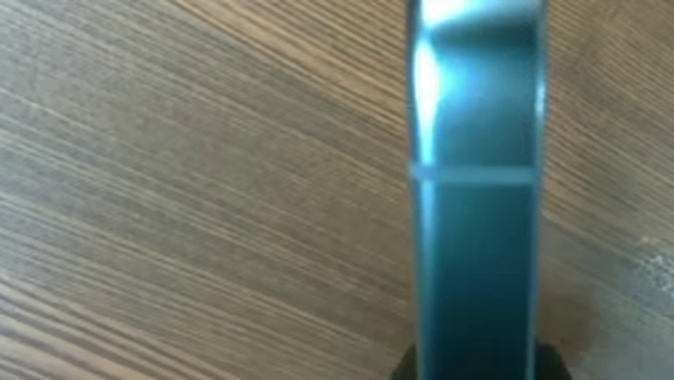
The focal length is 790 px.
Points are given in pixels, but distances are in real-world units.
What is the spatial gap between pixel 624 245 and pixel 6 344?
252mm

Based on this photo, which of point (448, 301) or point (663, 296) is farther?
point (663, 296)

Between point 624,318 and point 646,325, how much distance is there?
0.038 ft

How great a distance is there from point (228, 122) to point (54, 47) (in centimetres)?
6.7

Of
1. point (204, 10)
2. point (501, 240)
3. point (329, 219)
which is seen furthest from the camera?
point (329, 219)

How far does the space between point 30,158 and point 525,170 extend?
288mm

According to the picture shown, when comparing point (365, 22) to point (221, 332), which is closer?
point (365, 22)

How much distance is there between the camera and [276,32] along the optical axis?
0.30m

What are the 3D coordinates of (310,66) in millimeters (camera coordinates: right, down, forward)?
(-9, -48, 308)

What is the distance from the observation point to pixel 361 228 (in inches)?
12.83

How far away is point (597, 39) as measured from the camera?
307 mm

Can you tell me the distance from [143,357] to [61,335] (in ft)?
0.10

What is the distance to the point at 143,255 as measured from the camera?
327 mm

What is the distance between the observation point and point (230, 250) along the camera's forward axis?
12.88 inches

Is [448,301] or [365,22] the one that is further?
[365,22]

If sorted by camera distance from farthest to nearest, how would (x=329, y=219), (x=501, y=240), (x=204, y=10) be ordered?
(x=329, y=219)
(x=204, y=10)
(x=501, y=240)

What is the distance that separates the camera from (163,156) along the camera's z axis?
0.32m

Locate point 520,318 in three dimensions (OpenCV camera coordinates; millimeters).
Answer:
(15, 10, 62)

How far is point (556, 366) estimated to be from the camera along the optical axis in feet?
0.28

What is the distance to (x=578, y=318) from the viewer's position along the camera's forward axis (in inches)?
13.36

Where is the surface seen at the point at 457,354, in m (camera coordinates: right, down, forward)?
(0.010, 0.013, 0.064)

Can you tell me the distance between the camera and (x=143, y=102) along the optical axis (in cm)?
31.1

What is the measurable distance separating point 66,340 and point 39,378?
0.062 ft
